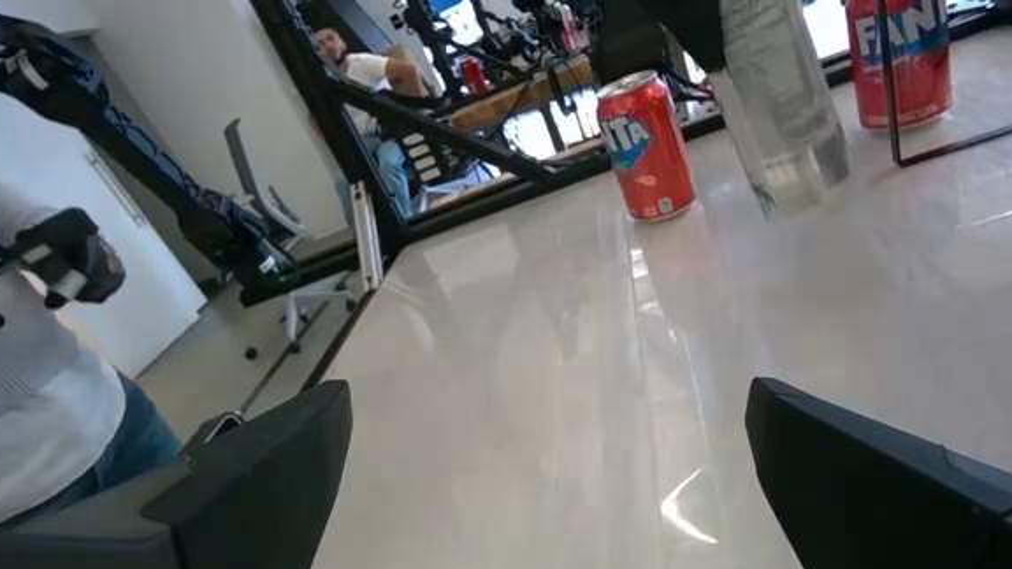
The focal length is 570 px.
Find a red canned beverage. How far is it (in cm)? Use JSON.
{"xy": [642, 134], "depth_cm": 50.2}
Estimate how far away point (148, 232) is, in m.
3.556
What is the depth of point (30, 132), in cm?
304.8
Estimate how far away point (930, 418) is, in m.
0.262
